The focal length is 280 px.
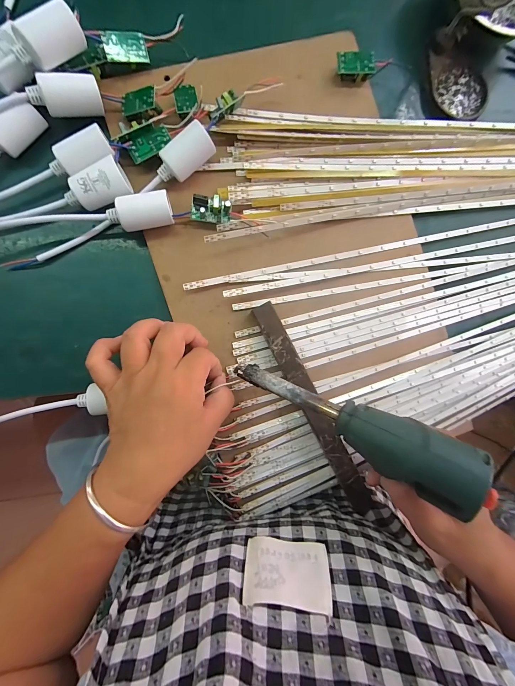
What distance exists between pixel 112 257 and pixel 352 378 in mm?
260

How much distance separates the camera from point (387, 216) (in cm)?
28.7

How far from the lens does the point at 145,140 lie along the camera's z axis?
24.6 centimetres

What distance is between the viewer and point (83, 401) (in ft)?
0.771

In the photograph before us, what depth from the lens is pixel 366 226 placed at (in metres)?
0.285

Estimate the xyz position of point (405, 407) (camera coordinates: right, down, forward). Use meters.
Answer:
(0.154, 0.067, 0.290)

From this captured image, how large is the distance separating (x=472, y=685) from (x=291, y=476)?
6.37 inches

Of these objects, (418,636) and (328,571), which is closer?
(418,636)

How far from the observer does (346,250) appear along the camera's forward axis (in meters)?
0.280

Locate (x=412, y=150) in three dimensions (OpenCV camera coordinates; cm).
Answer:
(15.5, -19.3, 28.0)

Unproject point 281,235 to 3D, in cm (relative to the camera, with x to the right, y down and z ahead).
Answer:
(2.4, -10.6, 27.5)

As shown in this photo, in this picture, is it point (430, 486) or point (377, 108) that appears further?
point (377, 108)

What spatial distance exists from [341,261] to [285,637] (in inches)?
11.39

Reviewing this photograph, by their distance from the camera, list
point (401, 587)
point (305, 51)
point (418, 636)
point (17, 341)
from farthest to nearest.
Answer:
point (305, 51)
point (17, 341)
point (401, 587)
point (418, 636)

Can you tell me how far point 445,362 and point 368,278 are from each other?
12.0 centimetres

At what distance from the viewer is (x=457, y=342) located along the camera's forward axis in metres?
0.296

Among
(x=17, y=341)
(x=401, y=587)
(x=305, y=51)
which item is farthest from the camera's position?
(x=305, y=51)

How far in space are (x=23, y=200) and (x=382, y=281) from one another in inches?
13.71

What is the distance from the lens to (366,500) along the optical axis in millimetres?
272

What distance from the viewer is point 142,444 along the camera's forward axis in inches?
7.63

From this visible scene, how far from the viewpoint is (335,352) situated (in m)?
0.281

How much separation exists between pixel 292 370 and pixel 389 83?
12.51 inches

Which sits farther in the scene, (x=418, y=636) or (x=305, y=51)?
(x=305, y=51)
